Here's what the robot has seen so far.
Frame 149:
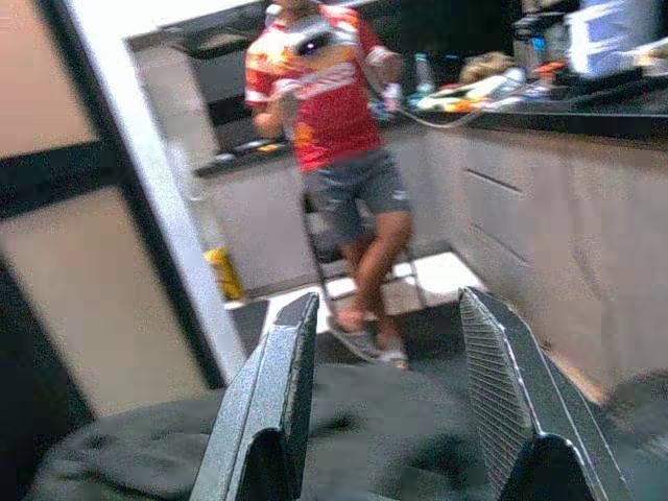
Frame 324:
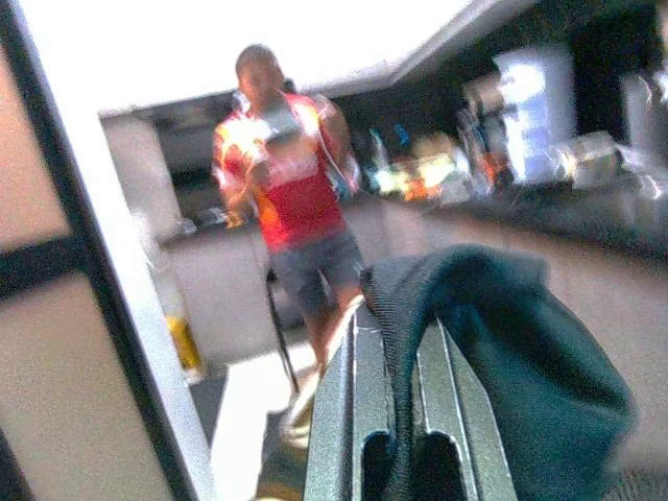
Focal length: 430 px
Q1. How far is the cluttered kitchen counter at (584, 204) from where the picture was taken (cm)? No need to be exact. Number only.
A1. 96

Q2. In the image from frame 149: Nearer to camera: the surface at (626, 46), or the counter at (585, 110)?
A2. counter at (585, 110)

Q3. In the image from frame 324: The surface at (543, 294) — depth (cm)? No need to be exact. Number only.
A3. 11

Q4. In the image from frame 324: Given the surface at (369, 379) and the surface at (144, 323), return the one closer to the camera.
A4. surface at (369, 379)

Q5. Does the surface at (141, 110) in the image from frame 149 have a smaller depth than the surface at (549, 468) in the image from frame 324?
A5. No.

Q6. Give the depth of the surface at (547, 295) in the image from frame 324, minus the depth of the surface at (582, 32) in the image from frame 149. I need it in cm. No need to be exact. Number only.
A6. -115

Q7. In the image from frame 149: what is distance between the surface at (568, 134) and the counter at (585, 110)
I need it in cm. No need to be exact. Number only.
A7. 7

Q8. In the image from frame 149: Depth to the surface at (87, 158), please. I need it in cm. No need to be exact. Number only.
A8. 85

